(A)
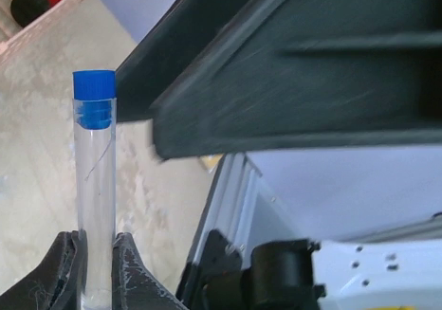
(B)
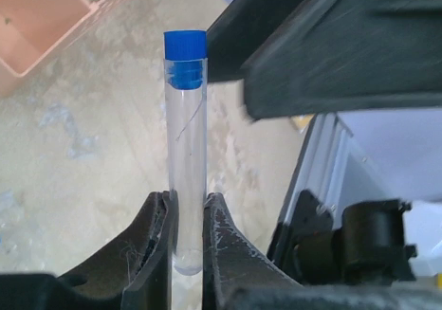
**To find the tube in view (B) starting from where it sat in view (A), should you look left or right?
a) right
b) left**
a) right

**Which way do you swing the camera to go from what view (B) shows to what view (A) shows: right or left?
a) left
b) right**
b) right

